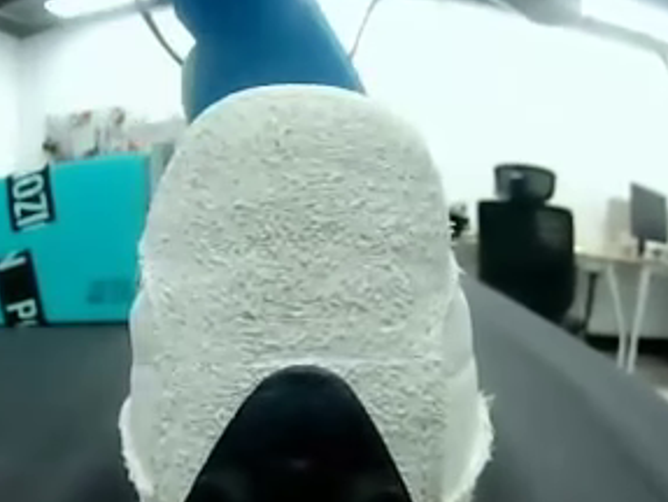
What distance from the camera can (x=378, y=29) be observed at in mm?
3138

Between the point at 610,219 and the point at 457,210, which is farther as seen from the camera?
the point at 610,219

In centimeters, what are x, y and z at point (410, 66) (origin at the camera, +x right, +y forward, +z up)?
(51.5, 314.3, 127.1)

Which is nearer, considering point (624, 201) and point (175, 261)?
point (175, 261)

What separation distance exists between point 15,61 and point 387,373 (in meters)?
4.278

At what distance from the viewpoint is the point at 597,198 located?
123.51 inches

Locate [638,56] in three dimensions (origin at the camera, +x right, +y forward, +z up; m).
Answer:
(2.307, 3.079, 1.664)

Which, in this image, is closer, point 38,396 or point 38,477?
point 38,477

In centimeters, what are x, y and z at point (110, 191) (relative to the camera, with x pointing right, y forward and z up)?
(-19.9, 41.5, 6.3)

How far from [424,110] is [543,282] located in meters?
1.603

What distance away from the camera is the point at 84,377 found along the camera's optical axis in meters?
0.281

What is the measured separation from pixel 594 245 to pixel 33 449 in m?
3.470

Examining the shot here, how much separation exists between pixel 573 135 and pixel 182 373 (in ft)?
11.799

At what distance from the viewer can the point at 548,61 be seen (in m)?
3.108

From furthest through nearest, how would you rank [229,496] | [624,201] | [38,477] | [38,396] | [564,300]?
[624,201]
[564,300]
[38,396]
[38,477]
[229,496]

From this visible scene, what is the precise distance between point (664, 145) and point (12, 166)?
191.27 inches

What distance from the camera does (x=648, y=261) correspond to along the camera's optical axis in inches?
103.72

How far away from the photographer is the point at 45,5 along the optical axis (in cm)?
271.2

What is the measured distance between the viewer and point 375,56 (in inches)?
123.93

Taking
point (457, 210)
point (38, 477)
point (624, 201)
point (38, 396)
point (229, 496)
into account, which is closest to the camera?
point (229, 496)

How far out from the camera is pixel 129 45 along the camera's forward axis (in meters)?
3.243

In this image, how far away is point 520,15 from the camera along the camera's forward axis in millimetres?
3097

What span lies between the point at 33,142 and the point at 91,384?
379.1cm
